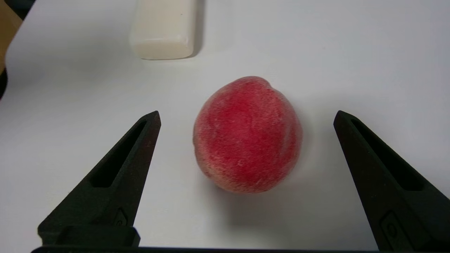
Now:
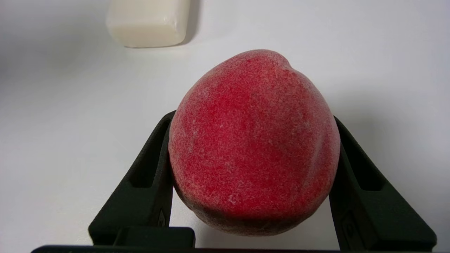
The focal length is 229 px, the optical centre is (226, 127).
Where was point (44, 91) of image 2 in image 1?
[74, 96]
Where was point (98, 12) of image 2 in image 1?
[116, 28]
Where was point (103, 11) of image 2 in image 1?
[121, 28]
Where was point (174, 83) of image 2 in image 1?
[185, 89]
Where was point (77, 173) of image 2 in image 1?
hidden
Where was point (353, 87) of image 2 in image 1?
[329, 92]
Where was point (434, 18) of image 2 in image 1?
[391, 37]
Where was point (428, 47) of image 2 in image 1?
[386, 60]
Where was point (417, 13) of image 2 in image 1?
[378, 33]
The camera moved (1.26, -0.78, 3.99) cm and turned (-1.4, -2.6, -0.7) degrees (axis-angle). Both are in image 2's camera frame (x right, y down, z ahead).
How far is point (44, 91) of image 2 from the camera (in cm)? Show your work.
Same point in image 1: (74, 96)
Lens distortion: small
Corrected for the turn = (74, 96) rotated by (1.4, 2.6, 0.7) degrees = (88, 89)
Disparity in x = 88 − 44 = 44 px
Pixels from centre = 88 − 226 = -138 px
Depth = (focal length × move right − pixels from centre × move ahead) / disparity = (229 × 1.26 − (-138) × 3.99) / 44 = (288.54 − (-550.62)) / 44 = 839.16 / 44 = 19.1 cm
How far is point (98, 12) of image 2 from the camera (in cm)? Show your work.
Same point in image 1: (116, 28)
Lens distortion: small
Corrected for the turn = (116, 28) rotated by (1.4, 2.6, 0.7) degrees = (129, 22)
Disparity in x = 129 − 98 = 31 px
Pixels from centre = 129 − 226 = -97 px
Depth = (focal length × move right − pixels from centre × move ahead) / disparity = (229 × 1.26 − (-97) × 3.99) / 31 = (288.54 − (-387.03)) / 31 = 675.57 / 31 = 21.8 cm
